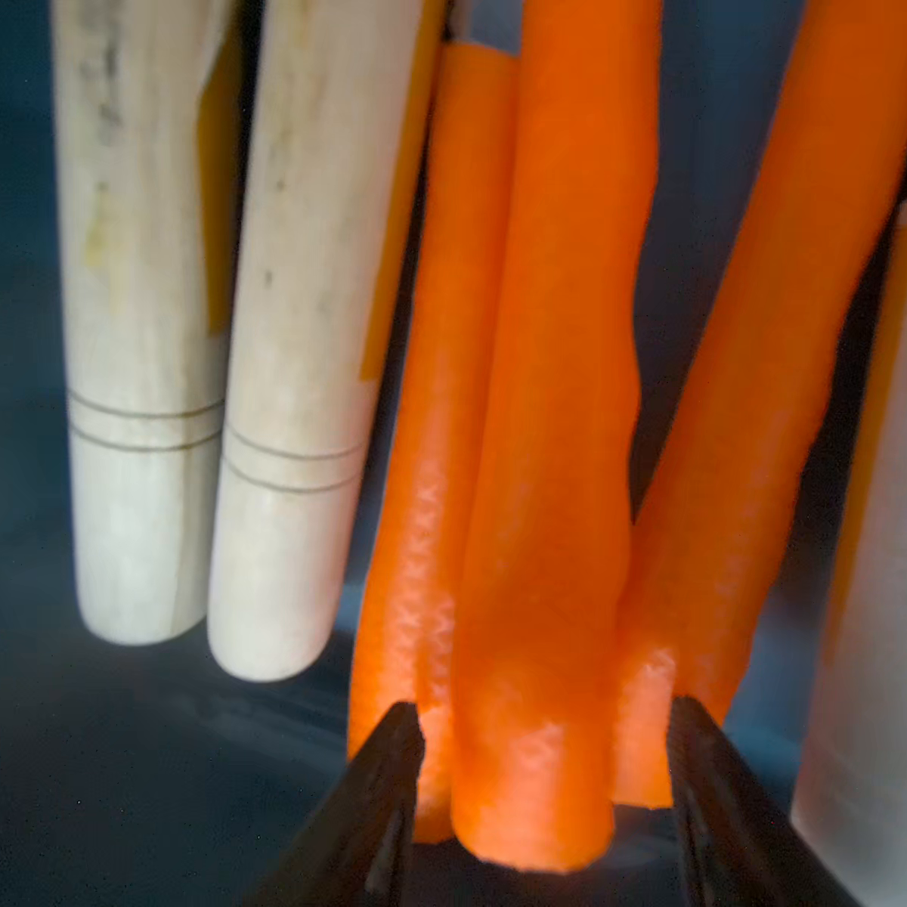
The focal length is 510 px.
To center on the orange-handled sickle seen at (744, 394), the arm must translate right.
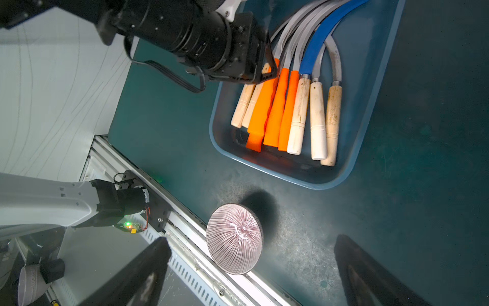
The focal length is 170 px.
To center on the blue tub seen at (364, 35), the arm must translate right.
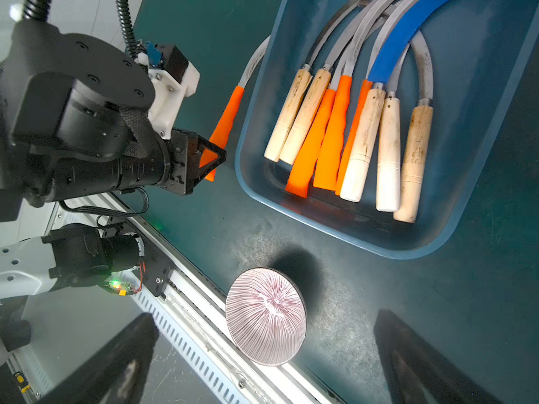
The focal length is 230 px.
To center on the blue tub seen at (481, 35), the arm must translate right.
